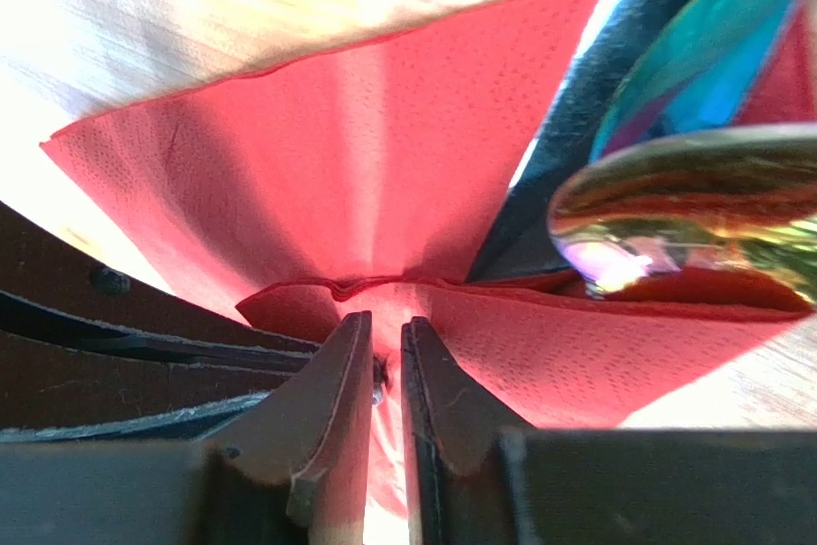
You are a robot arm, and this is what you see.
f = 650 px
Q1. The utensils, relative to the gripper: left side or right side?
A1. Right.

